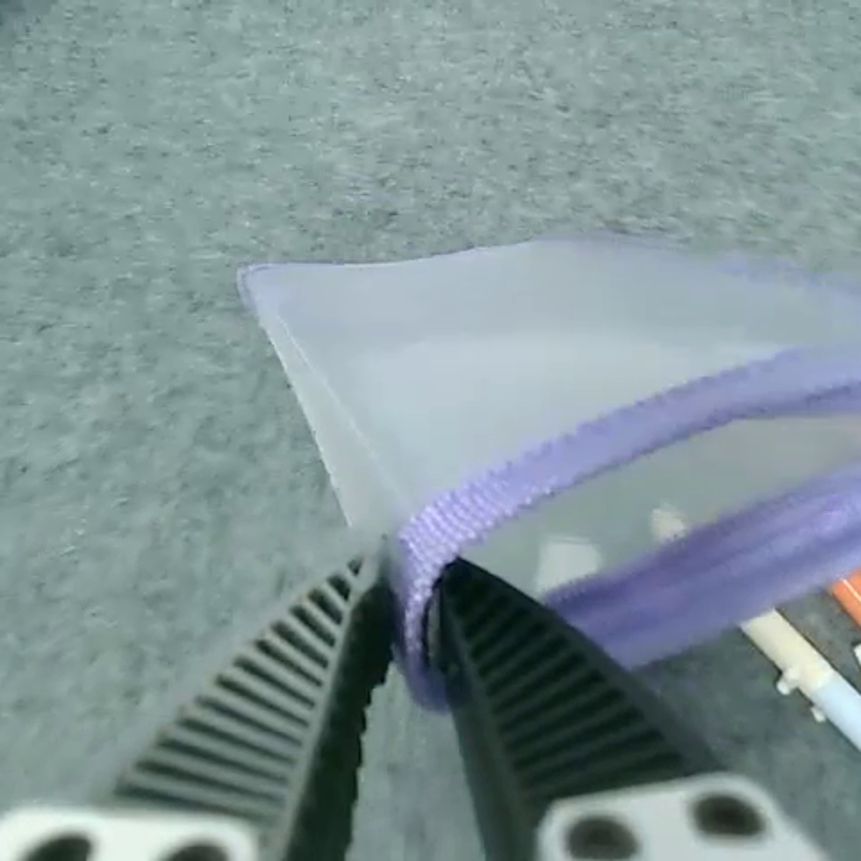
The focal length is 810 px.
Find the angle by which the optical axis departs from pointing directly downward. roughly 26°
